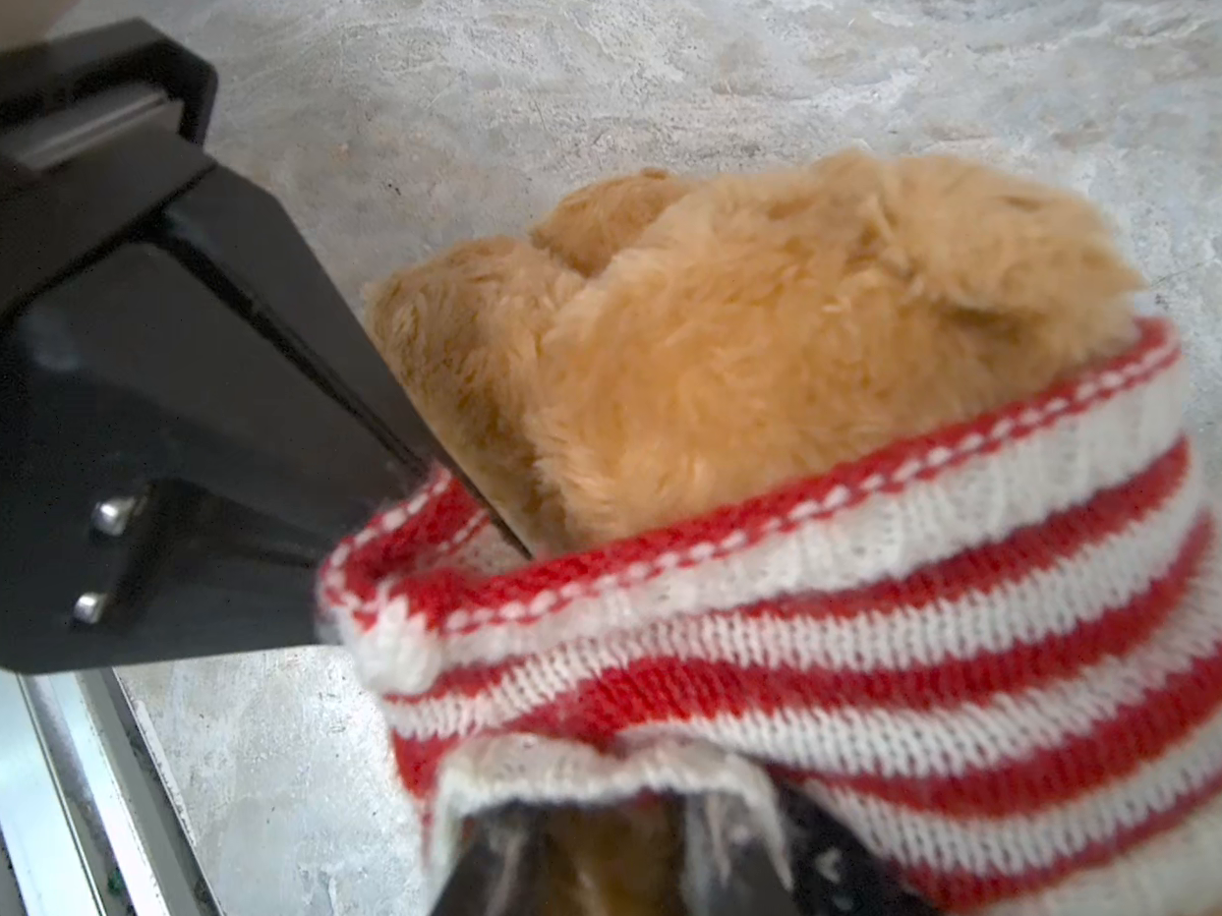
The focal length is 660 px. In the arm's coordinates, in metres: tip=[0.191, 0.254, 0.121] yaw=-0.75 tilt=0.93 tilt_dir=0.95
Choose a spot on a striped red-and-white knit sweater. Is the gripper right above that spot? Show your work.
Striped red-and-white knit sweater: at (956, 638)
Where the gripper would land: (588, 802)
Gap right in the image: about 0.048 m
Gap up in the image: about 0.017 m
Image right, in the arm's axes = (cos(yaw), sin(yaw)) = (cos(-0.75), sin(-0.75)) = (0.732, -0.682)
Image up, in the arm's axes = (-sin(yaw), cos(yaw)) = (0.682, 0.732)
Move = gap right * image right + gap up * image up = 0.048 * (0.732, -0.682) + 0.017 * (0.682, 0.732) = (0.047, -0.020) m
Target = tip + move = (0.191, 0.254) + (0.047, -0.020) = (0.238, 0.234) m
Distance to move = sqrt(0.047^2 + (-0.020)^2) = 0.051 m
Lined up (within 0.02 m)? 0.051 >= 0.02, so no
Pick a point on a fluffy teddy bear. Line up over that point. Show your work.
Fluffy teddy bear: at (890, 589)
Where the gripper would land: (588, 802)
Gap right in the image: about 0.040 m
Gap up in the image: about 0.023 m
Image right, in the arm's axes = (cos(yaw), sin(yaw)) = (cos(-0.75), sin(-0.75)) = (0.732, -0.682)
Image up, in the arm's axes = (-sin(yaw), cos(yaw)) = (0.682, 0.732)
Move = gap right * image right + gap up * image up = 0.040 * (0.732, -0.682) + 0.023 * (0.682, 0.732) = (0.045, -0.010) m
Target = tip + move = (0.191, 0.254) + (0.045, -0.010) = (0.236, 0.244) m
Distance to move = sqrt(0.045^2 + (-0.010)^2) = 0.046 m
Already lined up (within 0.02 m)? 0.046 >= 0.02, so no
